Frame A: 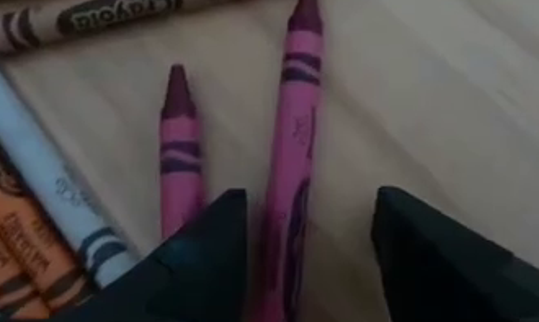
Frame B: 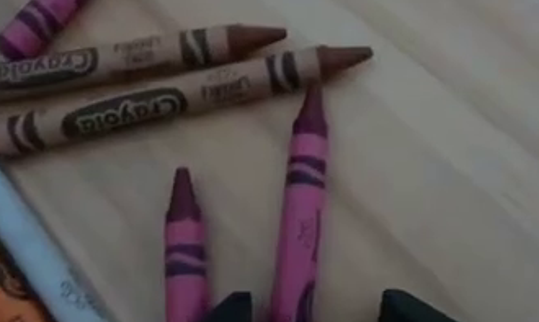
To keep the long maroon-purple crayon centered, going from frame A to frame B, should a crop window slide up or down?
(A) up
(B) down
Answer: B
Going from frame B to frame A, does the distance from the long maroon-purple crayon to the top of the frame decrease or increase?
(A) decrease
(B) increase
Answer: A
